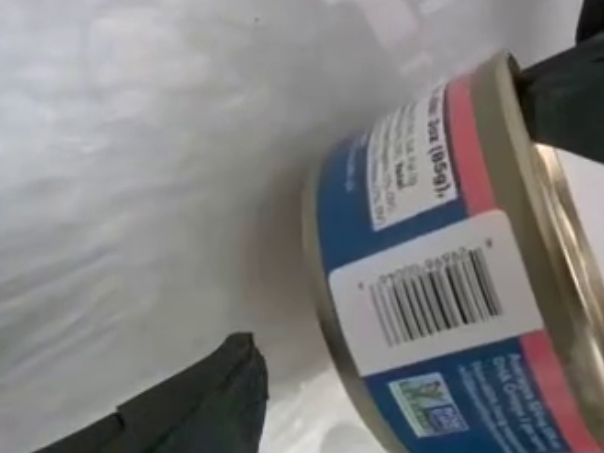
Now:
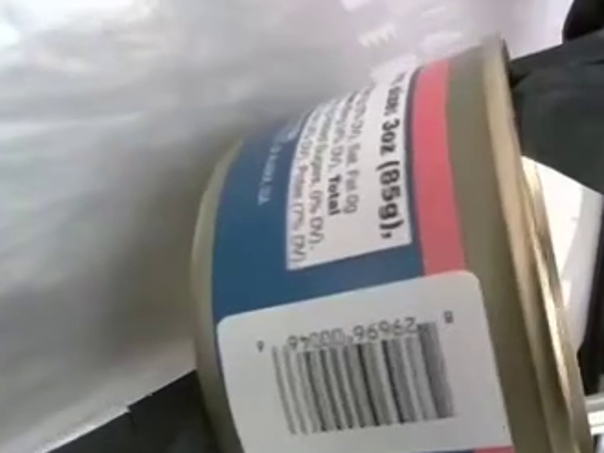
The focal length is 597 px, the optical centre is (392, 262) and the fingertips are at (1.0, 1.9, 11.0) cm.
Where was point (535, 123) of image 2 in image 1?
[547, 115]
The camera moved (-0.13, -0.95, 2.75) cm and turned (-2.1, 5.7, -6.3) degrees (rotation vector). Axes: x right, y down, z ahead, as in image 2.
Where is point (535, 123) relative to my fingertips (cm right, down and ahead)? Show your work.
Same point in image 1: (547, 115)
Lens distortion: small
Corrected for the turn = (547, 115) rotated by (2.1, -5.7, 6.3) degrees = (502, 110)
Shift in x = 502 - 535 = -33 px
Pixels from centre = 502 - 392 = 110 px
Depth = (focal length * move right - pixels from centre * move ahead) / shift = (597 * (-0.13) - 110 * 2.75) / (-33) = (-77.61 - 302.5) / (-33) = -380.11 / (-33) = 11.5 cm
Right of the camera = (x - centre x) * depth / focal length = (535 - 392) * 11.5 / 597 = 2.8 cm
Down from the camera = (y - centre y) * depth / focal length = (123 - 262) * 11.5 / 597 = -2.7 cm
From the fingertips = (right, down, depth) - fingertips = (2.8, -2.7, 11.5) - (1.0, 1.9, 11.0) = (1.8, -4.6, 0.5) cm
Is that point where the fingertips would close? no
